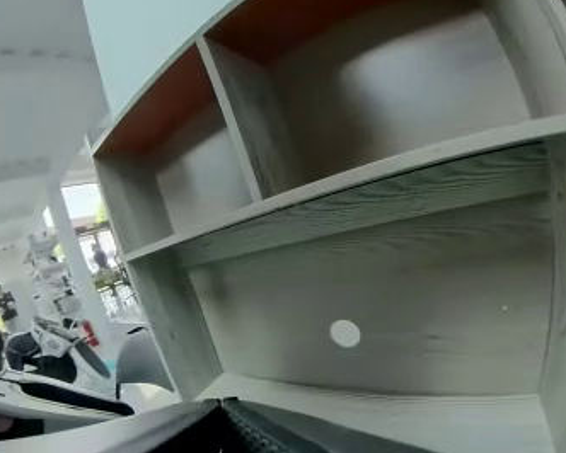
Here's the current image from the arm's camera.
Prompt: In terms of distance from the camera, by what margin does pixel [24, 135] exceed pixel [336, 97] in mm? A rough figure will do.
Response: Just about 1484 millimetres.

Prompt: the camera and pixel [312, 51] less than 700 millimetres apart?
Response: yes

Prompt: What is the depth value of pixel [246, 435] in mm? A rough figure will do.
Response: 73 millimetres, roughly.

Prompt: Please tell me the depth of pixel [398, 203] as seen from the camera. (Unit: mm) A rough figure will do.
Response: Looks like 314 millimetres.

Prompt: Find out if pixel [75, 312] is farther than 1700 millimetres from the camera
Response: yes

Prompt: i need the depth for pixel [70, 91]
(Unit: mm) A rough figure will do.
Response: 1750 millimetres or so.

Prompt: I'm wondering how far pixel [24, 135] is from pixel [70, 91]. (Unit: mm) A rough figure will do.
Response: Around 799 millimetres, point to point.

